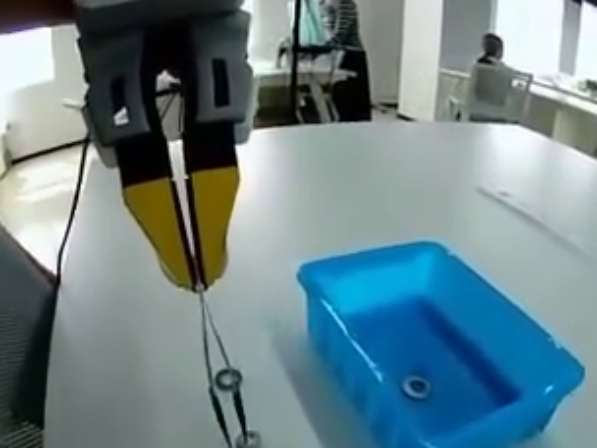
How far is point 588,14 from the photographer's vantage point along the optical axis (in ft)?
14.36

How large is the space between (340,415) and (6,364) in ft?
0.84

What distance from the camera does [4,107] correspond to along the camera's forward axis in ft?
11.93

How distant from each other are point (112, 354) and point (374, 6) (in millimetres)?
4797

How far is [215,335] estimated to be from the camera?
30.0cm

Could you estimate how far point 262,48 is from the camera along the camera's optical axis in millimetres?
3994

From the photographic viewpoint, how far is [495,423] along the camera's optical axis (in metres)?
0.16

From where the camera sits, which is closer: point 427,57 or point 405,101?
point 427,57

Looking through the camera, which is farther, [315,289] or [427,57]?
[427,57]

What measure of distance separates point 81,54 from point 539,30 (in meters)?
5.83

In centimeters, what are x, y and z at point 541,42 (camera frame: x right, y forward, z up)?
(302.2, 441.9, 257.1)

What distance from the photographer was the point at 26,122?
12.568 ft

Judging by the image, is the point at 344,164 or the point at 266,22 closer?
the point at 344,164

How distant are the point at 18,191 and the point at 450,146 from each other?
3600mm

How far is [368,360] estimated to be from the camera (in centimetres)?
20.6

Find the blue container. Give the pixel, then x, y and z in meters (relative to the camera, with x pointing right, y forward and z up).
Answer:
(507,407), at (0.102, 0.169, -0.085)

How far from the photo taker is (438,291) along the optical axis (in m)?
0.31

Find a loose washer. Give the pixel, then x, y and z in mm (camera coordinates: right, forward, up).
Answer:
[224, 378], at (-50, 260, -101)

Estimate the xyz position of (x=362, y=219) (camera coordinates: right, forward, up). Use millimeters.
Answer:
(74, 485, 7)
